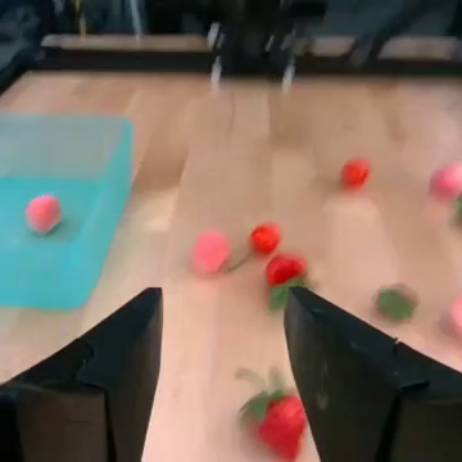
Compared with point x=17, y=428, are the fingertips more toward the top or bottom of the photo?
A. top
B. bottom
A. top

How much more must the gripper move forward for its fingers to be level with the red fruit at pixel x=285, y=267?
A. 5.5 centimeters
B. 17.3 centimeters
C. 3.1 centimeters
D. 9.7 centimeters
B. 17.3 centimeters

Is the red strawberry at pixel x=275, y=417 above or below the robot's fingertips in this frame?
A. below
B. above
A. below

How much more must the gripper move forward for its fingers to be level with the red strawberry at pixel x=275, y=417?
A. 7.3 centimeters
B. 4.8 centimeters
A. 7.3 centimeters

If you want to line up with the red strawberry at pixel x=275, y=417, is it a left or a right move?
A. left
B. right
B. right

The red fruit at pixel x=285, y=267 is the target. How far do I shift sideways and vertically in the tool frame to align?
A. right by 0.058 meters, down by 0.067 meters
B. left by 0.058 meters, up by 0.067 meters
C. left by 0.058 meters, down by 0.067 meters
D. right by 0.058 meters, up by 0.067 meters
A. right by 0.058 meters, down by 0.067 meters

